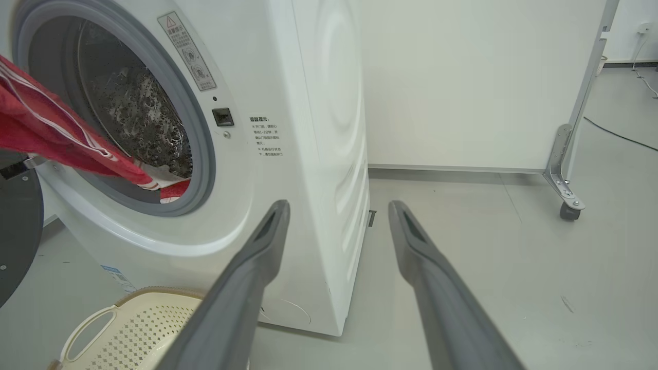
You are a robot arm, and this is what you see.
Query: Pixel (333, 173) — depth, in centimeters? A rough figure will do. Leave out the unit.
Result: 41
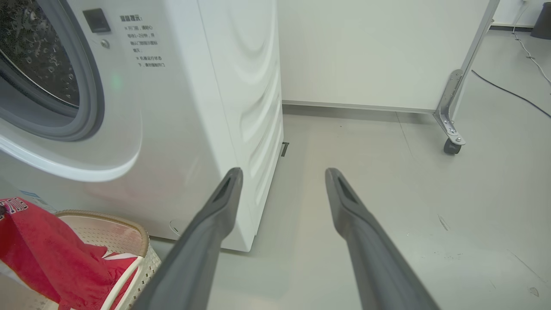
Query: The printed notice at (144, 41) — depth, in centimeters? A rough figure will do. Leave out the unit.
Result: 19
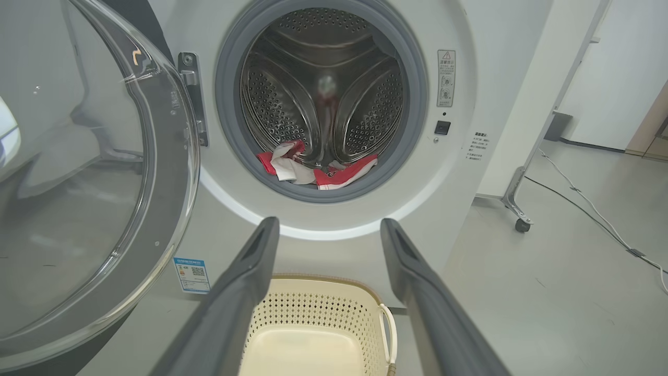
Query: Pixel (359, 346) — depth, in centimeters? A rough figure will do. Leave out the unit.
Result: 52
